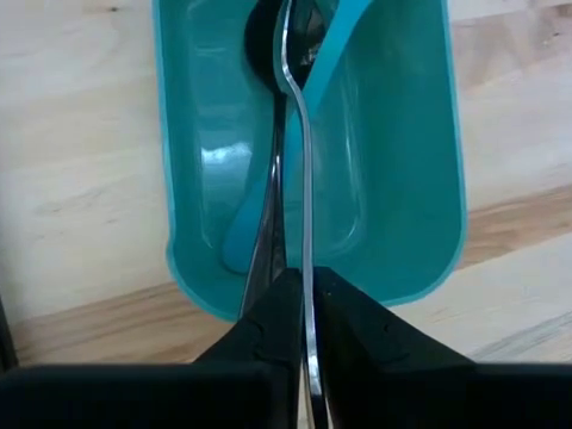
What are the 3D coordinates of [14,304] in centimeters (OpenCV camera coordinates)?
(-11.1, 3.7, 15.3)

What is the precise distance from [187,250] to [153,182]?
0.046 metres

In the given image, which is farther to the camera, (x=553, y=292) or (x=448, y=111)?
(x=553, y=292)

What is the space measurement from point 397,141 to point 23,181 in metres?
0.157

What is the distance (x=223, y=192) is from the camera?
173 mm

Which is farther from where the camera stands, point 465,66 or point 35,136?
point 465,66

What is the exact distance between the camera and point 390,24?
158 mm

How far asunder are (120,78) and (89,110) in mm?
20

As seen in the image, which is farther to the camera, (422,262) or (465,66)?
(465,66)

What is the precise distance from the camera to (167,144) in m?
0.135

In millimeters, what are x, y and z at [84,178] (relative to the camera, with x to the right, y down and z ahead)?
(-86, -16, 162)

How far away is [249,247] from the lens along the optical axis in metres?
0.167

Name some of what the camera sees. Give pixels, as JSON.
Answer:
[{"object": "teal utensil", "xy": [279, 179]}, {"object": "metal spoon", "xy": [308, 179]}]

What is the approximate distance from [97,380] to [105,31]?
0.574 feet

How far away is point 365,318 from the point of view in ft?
0.242

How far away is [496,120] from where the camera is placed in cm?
21.9

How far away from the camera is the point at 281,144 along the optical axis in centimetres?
15.0

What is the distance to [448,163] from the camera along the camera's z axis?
0.141 m
